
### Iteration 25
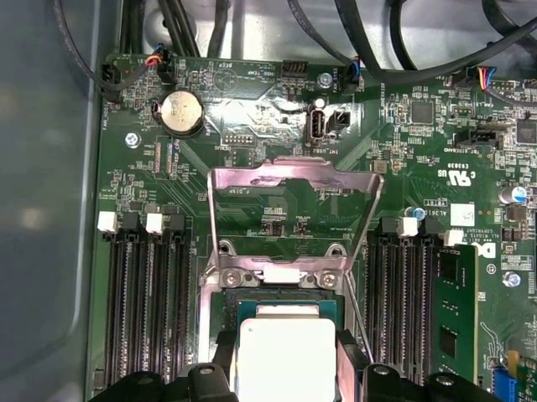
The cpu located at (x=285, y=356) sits 141 mm from the camera.

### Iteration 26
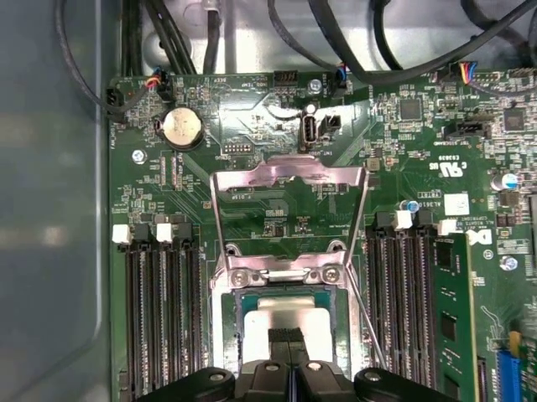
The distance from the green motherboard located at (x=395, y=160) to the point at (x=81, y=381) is 186 mm.
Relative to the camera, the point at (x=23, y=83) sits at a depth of 117 mm.
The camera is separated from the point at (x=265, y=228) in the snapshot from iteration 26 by 175 mm.
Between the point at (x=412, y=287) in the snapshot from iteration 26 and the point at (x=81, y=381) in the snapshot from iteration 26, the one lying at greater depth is the point at (x=412, y=287) in the snapshot from iteration 26.
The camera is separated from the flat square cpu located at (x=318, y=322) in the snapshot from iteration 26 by 165 mm.
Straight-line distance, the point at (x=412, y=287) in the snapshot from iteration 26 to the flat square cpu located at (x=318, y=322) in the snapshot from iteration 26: 53 mm.
